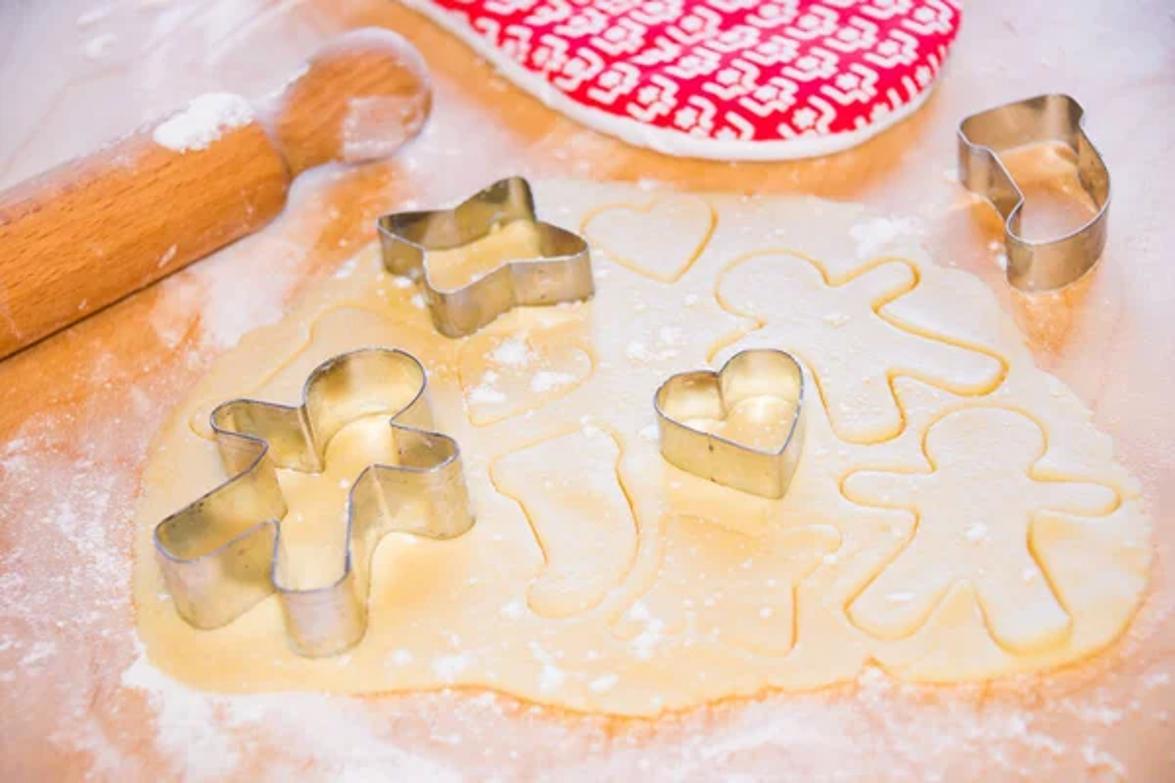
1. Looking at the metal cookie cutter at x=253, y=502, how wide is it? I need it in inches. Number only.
2.9
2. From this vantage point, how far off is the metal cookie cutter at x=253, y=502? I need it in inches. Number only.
25.6
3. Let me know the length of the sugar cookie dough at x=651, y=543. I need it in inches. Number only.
11.8
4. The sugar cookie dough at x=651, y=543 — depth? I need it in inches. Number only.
25.4
